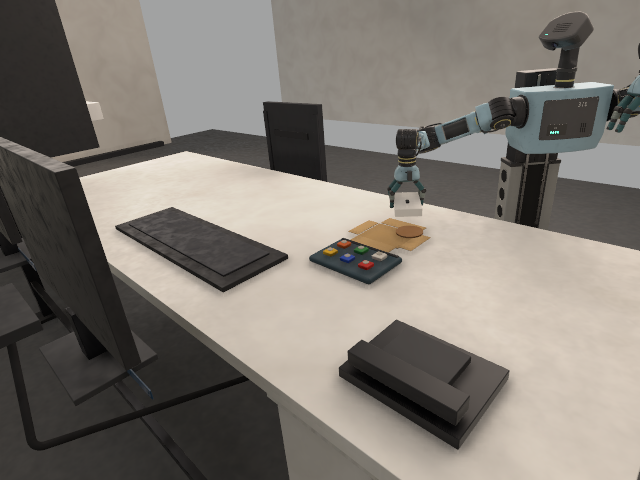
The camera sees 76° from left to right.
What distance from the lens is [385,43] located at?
22.743 feet

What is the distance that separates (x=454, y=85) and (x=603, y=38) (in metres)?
1.956

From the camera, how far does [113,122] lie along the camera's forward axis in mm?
6665

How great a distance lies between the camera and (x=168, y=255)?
1468mm

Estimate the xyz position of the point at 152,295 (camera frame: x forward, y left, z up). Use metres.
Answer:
(1.267, 0.517, -0.171)

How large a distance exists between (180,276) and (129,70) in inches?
258.09

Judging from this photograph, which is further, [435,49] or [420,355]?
[435,49]

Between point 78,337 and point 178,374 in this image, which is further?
point 178,374

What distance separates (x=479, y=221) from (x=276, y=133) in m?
1.467

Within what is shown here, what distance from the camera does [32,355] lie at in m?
2.253

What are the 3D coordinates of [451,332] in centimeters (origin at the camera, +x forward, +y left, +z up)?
(100.6, -32.2, -22.7)

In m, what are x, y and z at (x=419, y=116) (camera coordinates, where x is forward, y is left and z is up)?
(6.980, -1.693, 2.101)

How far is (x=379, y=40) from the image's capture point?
698.9 centimetres

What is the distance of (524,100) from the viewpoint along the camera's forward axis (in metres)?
1.480

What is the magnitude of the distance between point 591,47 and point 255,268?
18.627 feet

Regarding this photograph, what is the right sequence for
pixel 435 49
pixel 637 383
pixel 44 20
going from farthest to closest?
1. pixel 435 49
2. pixel 44 20
3. pixel 637 383

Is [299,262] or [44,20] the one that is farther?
[44,20]

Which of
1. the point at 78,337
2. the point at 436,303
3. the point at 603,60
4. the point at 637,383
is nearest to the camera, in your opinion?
the point at 637,383

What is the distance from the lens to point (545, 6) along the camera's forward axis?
5.207 metres

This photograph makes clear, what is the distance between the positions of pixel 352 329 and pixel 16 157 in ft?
2.622

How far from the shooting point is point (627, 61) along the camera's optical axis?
4.846 m

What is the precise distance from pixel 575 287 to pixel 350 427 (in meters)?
0.777

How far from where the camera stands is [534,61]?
18.072ft
